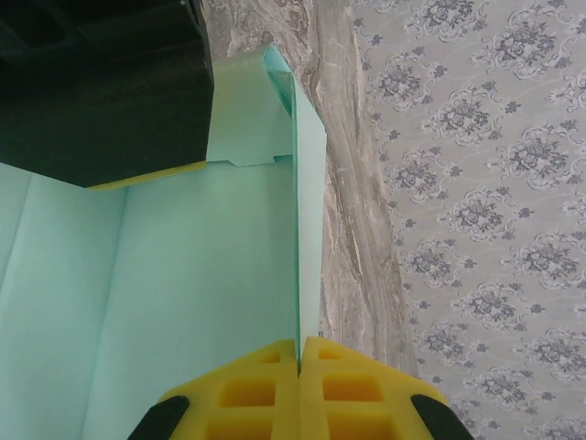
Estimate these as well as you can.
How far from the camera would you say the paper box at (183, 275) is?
Roughly 0.146 m

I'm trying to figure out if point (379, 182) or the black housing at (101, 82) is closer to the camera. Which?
The black housing at (101, 82)

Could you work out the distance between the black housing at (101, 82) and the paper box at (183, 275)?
Roughly 0.091 m

